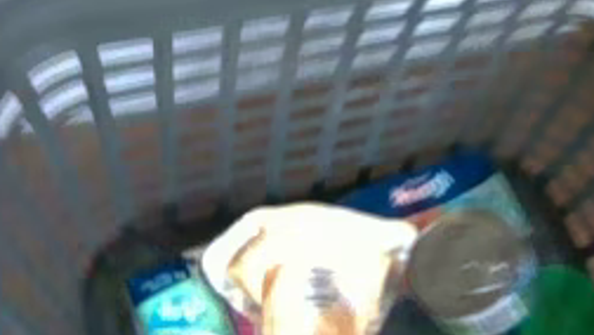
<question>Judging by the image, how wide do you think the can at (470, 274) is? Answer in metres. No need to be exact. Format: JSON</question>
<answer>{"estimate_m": 0.08}</answer>
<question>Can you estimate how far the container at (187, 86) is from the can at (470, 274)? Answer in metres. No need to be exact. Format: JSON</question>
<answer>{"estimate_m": 0.21}</answer>
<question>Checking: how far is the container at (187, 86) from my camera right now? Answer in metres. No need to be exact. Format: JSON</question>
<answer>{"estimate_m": 0.42}</answer>
